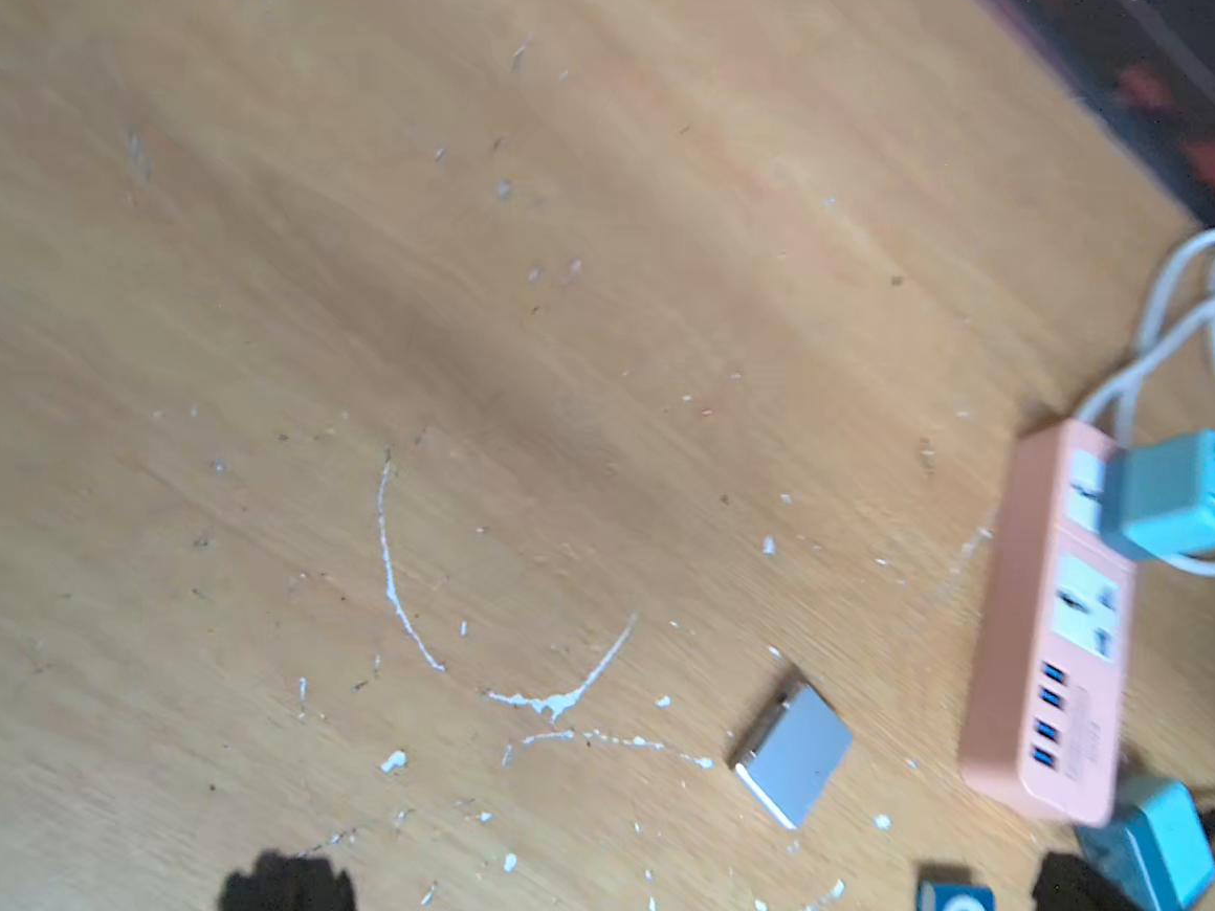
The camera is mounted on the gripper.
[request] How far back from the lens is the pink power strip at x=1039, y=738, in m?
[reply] 0.268 m
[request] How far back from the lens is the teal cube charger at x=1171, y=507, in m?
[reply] 0.280 m
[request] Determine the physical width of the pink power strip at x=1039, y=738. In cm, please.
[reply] 5.8 cm
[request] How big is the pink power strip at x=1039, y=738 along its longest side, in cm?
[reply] 15.7 cm
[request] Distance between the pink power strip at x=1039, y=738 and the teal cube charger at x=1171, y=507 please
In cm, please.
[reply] 10.2 cm
